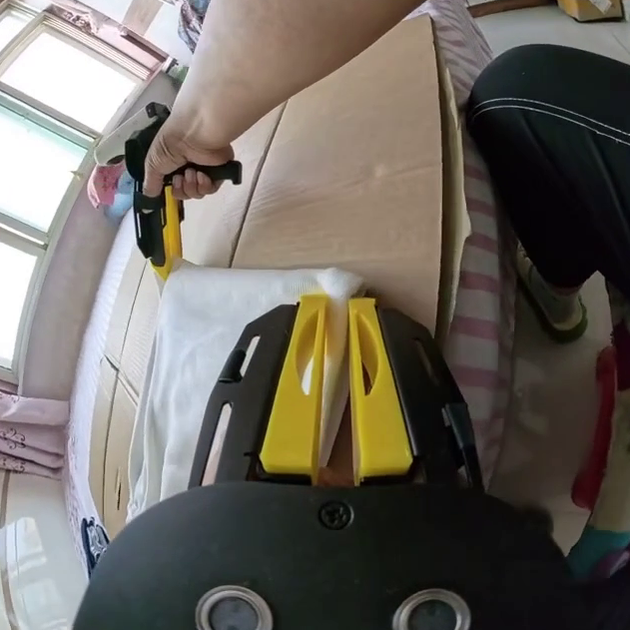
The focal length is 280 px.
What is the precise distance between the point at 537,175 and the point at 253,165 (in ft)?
1.612

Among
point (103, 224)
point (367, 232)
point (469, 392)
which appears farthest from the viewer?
point (103, 224)

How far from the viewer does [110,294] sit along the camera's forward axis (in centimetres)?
139.8

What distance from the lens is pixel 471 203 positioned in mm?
244

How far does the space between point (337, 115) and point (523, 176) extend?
0.296 m

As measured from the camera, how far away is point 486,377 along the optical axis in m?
0.229

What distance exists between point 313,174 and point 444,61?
0.265 metres

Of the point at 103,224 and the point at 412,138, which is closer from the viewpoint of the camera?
the point at 412,138

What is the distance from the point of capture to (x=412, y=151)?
0.271 metres

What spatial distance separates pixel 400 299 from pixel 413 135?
0.202 m

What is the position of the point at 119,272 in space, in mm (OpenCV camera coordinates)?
(-1113, -227, 1366)

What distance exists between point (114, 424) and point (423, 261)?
99.5 centimetres

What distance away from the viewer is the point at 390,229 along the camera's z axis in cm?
26.6

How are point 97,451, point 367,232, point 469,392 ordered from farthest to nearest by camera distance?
point 97,451, point 367,232, point 469,392

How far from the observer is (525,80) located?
0.179 meters

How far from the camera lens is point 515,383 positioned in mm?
740

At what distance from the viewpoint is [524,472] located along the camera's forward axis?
64.8cm

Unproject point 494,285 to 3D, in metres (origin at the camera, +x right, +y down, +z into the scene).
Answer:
(0.180, -0.028, 0.247)

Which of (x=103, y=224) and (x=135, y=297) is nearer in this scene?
(x=135, y=297)

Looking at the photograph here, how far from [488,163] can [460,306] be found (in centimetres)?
19.7

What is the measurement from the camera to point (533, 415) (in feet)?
2.243

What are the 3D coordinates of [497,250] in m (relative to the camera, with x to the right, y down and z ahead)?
(0.195, -0.067, 0.256)
